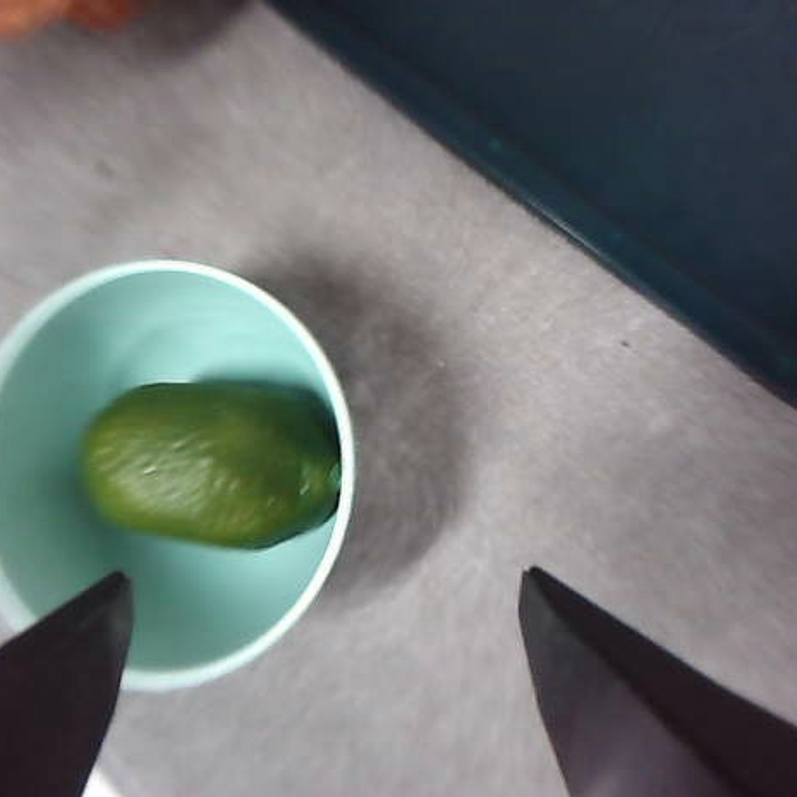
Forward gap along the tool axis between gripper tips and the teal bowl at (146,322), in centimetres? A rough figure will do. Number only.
14
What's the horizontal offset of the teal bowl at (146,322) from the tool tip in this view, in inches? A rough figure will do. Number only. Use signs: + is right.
-2
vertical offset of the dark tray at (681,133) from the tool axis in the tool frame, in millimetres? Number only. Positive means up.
65
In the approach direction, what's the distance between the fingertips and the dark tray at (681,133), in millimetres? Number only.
146
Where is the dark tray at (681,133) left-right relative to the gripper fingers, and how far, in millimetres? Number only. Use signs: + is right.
108
